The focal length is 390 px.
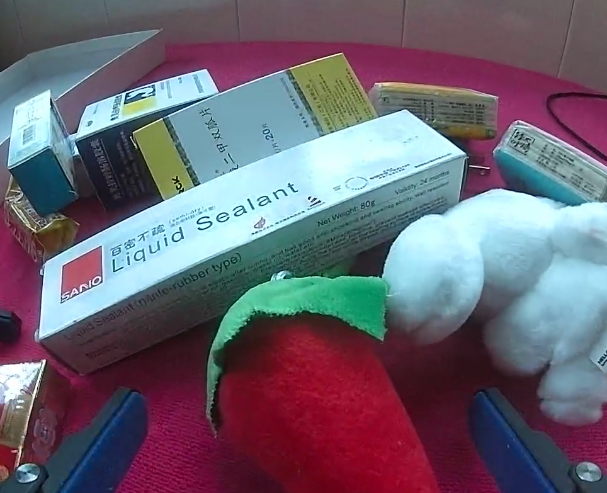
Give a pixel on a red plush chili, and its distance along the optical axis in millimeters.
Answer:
(332, 436), 78 millimeters

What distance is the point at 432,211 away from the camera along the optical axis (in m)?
0.15

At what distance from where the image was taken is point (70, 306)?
12.1 cm

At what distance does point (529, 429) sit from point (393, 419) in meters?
0.04

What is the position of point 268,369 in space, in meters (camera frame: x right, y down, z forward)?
(-0.008, 0.028, 0.087)

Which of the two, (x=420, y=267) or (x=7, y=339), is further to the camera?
(x=7, y=339)

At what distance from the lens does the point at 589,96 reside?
335 mm

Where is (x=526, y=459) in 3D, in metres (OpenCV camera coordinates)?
(0.052, 0.048, 0.069)

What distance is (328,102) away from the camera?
186 millimetres

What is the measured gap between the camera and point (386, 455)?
0.08 meters

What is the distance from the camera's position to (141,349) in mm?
137

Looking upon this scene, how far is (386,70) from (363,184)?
26.0cm

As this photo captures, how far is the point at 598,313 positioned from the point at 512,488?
0.184 ft

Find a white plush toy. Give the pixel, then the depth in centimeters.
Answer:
[521, 291], 10.8 centimeters

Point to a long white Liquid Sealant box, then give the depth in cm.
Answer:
(250, 235), 12.7 cm

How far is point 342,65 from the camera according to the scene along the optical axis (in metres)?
0.19

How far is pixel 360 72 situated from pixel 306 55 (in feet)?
0.25

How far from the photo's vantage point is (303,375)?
0.09 meters

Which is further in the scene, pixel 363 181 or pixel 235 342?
pixel 363 181

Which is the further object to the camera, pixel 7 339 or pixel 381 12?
pixel 381 12
